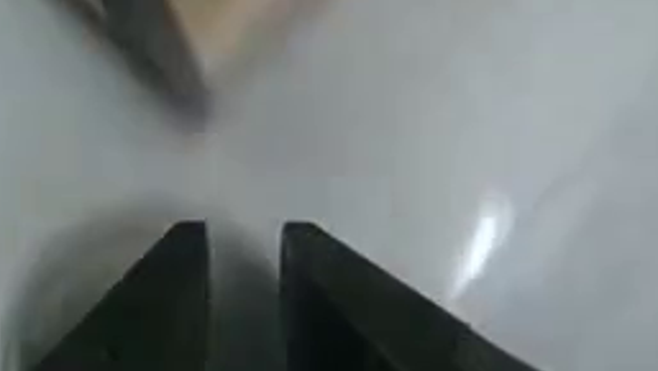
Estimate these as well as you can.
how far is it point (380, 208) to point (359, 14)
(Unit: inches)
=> 2.7 inches
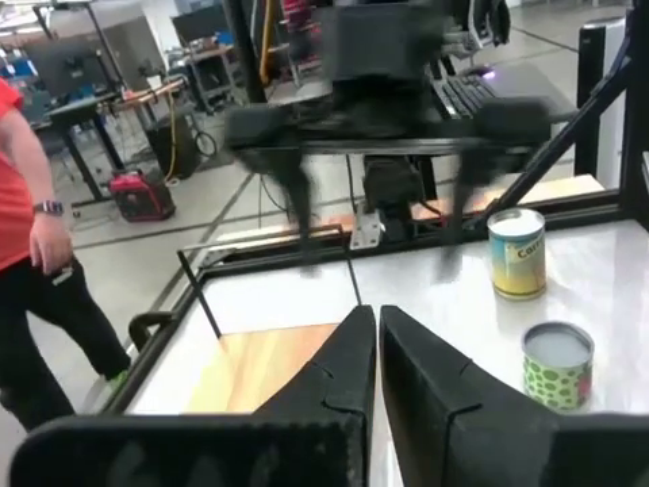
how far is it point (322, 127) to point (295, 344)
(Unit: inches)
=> 13.1 inches
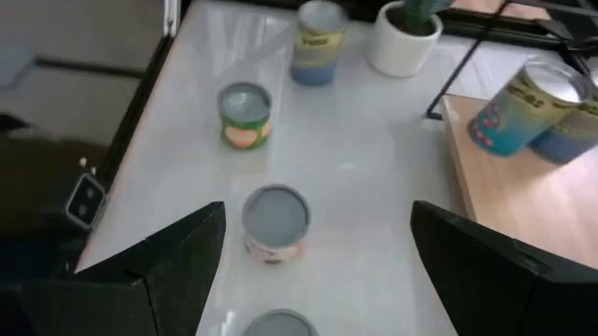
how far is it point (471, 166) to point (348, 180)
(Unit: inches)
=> 5.7 inches
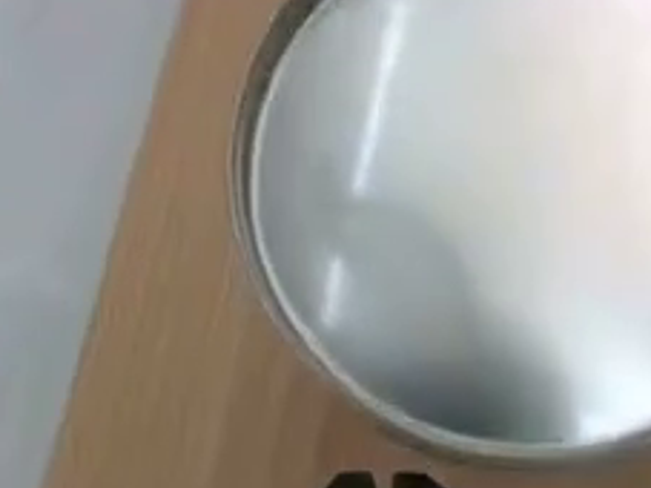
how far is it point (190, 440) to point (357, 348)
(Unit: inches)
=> 3.1 inches
